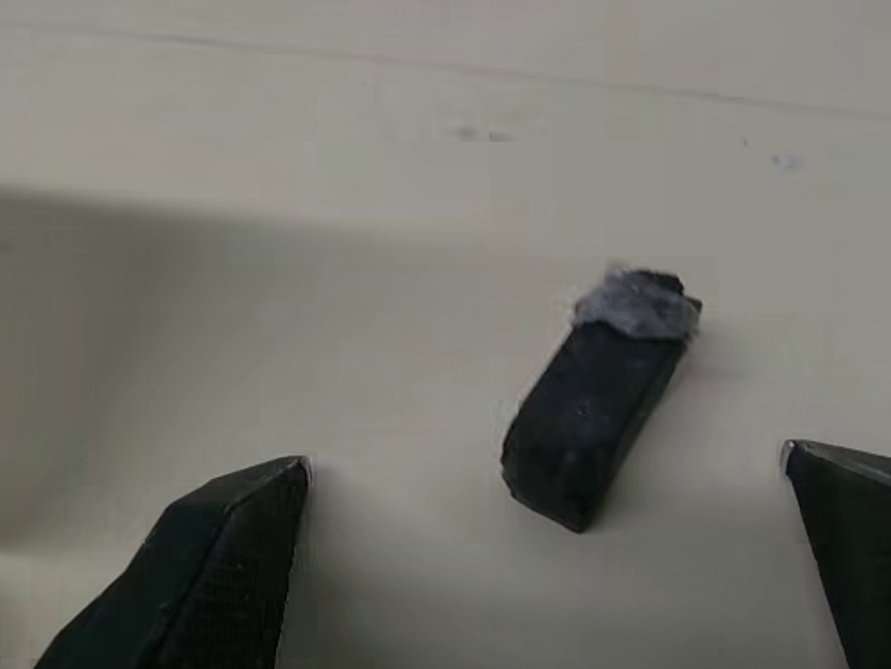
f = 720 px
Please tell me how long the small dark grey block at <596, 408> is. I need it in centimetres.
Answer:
3.9
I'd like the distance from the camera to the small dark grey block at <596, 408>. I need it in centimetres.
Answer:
9.2
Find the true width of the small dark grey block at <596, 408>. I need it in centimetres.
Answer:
1.5
